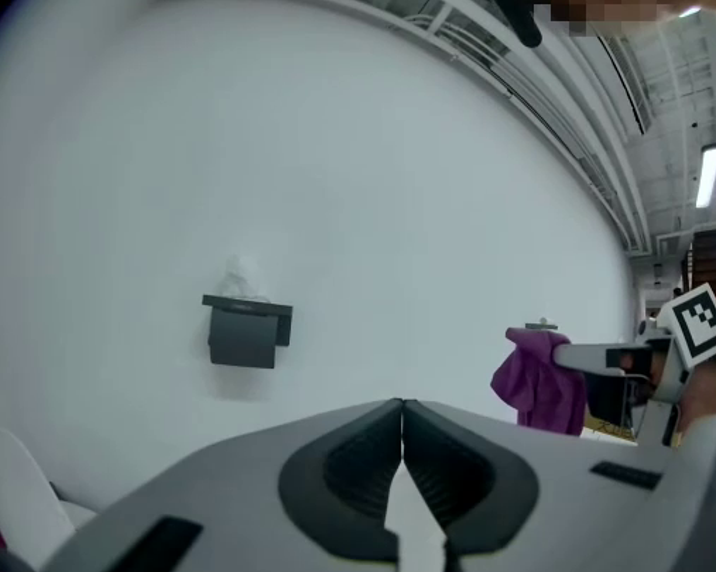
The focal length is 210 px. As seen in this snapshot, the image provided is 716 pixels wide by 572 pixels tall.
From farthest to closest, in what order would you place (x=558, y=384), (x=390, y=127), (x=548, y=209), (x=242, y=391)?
(x=548, y=209), (x=390, y=127), (x=242, y=391), (x=558, y=384)

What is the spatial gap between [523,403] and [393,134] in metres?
0.811

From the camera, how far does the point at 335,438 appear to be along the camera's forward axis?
2.69 inches

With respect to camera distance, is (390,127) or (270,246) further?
(390,127)

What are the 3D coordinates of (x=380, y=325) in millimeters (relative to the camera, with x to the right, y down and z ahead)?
(60, 109, 575)

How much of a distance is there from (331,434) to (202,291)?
528 millimetres

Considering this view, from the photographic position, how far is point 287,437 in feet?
0.229

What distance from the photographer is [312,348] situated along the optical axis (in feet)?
1.706

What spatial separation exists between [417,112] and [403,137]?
182 millimetres

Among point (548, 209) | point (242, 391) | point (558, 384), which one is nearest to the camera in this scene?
point (558, 384)

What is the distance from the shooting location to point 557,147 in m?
1.036

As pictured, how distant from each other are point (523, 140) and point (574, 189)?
85.8 cm

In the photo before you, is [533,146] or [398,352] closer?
[398,352]

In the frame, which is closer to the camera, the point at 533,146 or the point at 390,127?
the point at 390,127

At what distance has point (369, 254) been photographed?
0.584 metres

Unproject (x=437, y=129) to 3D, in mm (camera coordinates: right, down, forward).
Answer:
(291, -639, 713)

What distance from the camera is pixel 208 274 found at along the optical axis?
0.467m

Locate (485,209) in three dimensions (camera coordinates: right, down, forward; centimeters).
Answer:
(50.6, -32.3, 74.8)

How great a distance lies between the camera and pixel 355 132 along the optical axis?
1.983 feet

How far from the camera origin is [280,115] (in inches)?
21.21

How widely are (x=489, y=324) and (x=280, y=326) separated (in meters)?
0.712

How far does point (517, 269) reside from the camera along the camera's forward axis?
0.786 metres

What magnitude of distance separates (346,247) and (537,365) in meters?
0.491
